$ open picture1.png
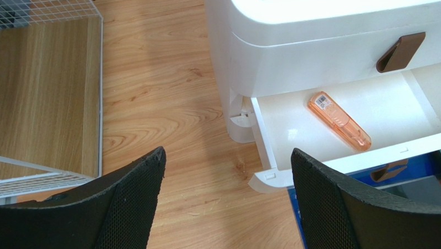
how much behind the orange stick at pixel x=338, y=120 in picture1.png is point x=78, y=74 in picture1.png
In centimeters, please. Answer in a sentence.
How much farther point x=78, y=74 in picture1.png is than the orange stick at pixel x=338, y=120 in picture1.png from the camera: 13.3 cm.

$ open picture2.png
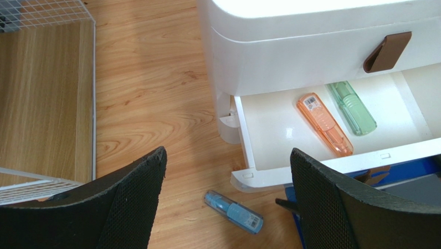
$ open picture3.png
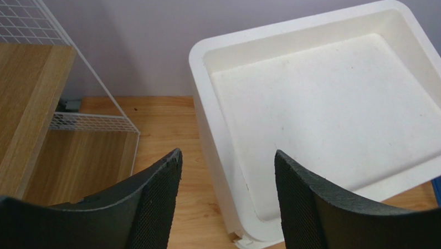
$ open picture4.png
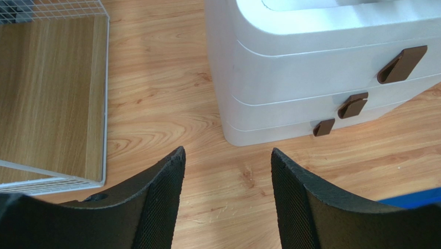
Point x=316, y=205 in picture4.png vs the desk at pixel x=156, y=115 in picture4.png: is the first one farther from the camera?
no

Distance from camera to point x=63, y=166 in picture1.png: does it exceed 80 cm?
no

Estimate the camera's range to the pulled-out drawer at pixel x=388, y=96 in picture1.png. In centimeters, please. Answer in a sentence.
Along the camera's viewing axis, the pulled-out drawer at pixel x=388, y=96 in picture1.png is 29.3 cm out.

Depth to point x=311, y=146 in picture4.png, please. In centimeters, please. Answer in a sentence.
The camera depth at point x=311, y=146 in picture4.png is 36.7 cm.

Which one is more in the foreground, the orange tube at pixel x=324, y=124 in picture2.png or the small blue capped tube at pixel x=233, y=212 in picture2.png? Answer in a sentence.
Weighing the orange tube at pixel x=324, y=124 in picture2.png against the small blue capped tube at pixel x=233, y=212 in picture2.png for camera distance, the nearer is the orange tube.

